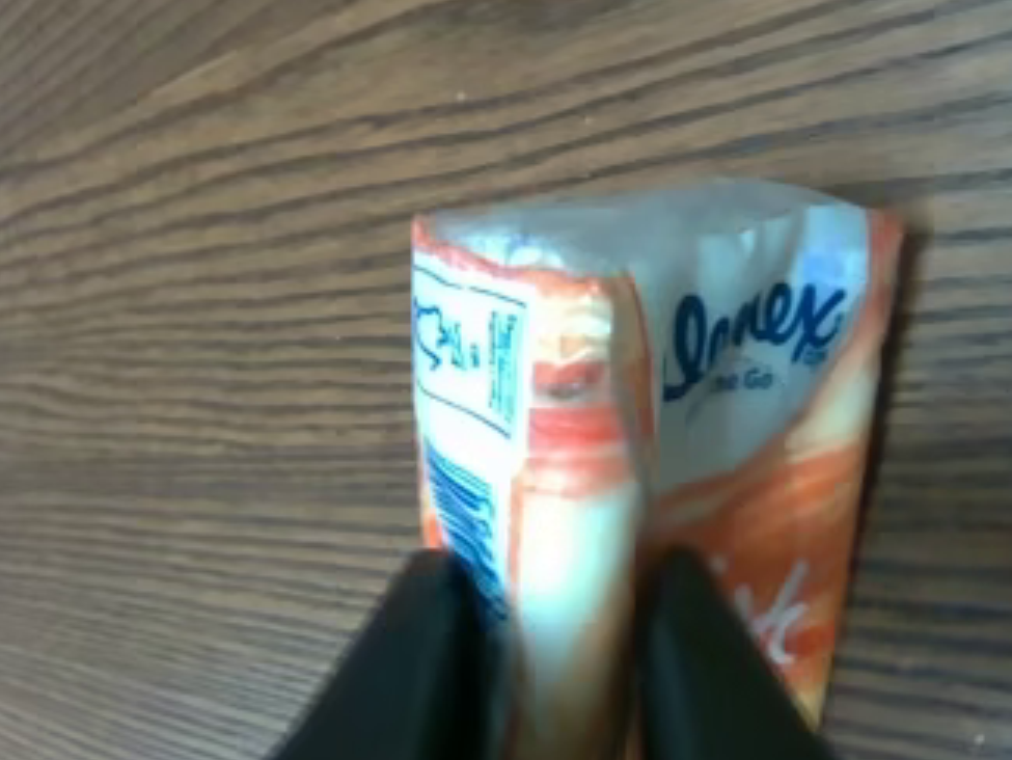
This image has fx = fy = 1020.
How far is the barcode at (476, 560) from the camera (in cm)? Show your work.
Real size ≈ 1.2 cm
Edge pixels: (456, 466), (488, 612)
Apparent size = sqrt((488 - 456)^2 + (612 - 466)^2) = 149 px
Depth = focal length * real size / apparent size = 1020 * 1.2 / 149 = 8.2 cm
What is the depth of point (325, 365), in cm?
17.5
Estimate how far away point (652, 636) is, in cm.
8.1
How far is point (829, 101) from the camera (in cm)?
11.5
